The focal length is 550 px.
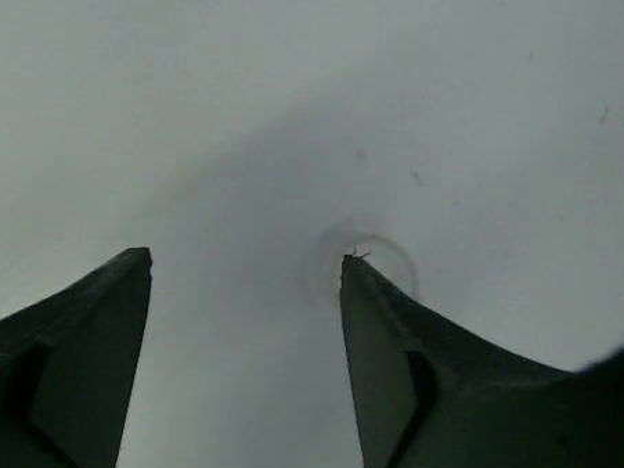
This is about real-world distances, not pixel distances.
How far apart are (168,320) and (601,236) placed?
0.27m

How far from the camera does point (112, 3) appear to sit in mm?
274

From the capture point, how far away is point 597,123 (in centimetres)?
36.1

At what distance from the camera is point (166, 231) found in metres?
0.27

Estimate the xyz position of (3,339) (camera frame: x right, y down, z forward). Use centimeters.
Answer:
(-4.8, 1.7, 8.2)

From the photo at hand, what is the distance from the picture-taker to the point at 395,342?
0.09m

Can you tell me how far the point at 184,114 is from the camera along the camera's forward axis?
281 millimetres

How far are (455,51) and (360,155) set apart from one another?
0.307 ft

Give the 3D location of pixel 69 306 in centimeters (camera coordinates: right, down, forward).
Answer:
(-4.5, 1.4, 9.8)

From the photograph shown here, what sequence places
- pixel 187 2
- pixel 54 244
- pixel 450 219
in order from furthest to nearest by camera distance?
pixel 450 219, pixel 187 2, pixel 54 244

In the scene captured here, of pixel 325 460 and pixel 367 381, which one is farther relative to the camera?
pixel 325 460

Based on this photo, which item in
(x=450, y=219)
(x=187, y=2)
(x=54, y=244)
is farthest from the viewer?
(x=450, y=219)

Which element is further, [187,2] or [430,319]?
[187,2]

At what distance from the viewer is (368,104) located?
31.4 cm

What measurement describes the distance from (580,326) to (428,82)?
17.3cm

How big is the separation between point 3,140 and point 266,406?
0.616 feet

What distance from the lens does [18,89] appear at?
257 mm

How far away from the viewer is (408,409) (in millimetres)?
79

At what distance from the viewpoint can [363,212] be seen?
30.7 cm

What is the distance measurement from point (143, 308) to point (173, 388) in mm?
141

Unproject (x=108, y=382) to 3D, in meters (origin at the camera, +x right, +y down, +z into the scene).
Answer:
(-0.042, 0.031, 0.111)

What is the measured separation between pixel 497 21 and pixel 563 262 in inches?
6.10

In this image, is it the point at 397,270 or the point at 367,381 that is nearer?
the point at 367,381
